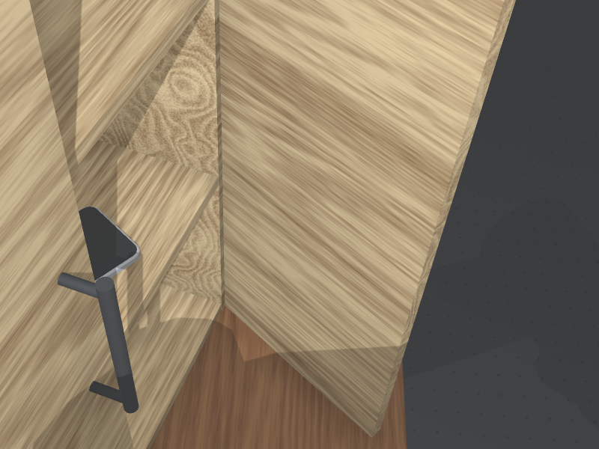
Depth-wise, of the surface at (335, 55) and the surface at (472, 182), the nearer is the surface at (335, 55).
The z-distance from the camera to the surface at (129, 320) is sixty-four centimetres.
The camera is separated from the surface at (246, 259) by eighty-two centimetres.
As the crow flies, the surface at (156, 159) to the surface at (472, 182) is one hundred forty-four centimetres.
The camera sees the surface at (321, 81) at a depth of fifty-seven centimetres.
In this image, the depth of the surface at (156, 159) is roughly seventy-six centimetres.
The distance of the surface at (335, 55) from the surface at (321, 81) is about three centimetres.
